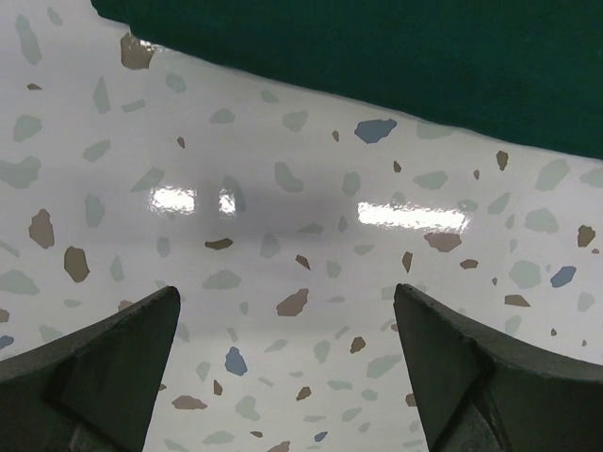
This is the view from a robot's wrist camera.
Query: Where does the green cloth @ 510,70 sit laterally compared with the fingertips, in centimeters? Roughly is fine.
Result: Right 10 cm
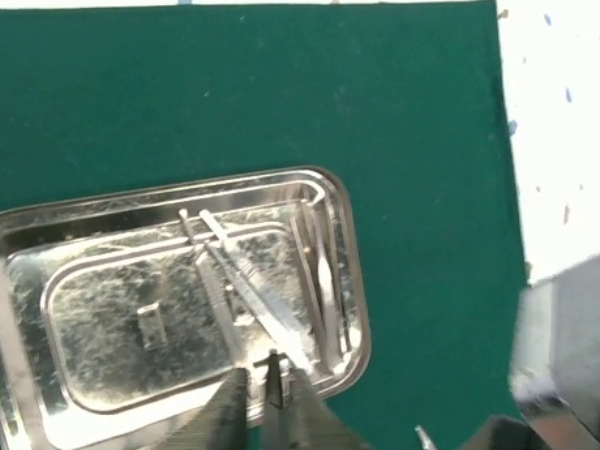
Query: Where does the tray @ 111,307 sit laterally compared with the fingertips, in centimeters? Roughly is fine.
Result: Left 10 cm
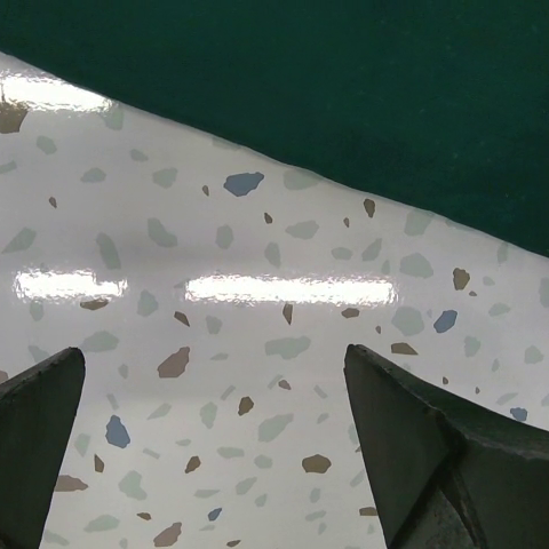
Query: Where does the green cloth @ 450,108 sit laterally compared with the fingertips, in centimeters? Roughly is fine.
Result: Right 11 cm
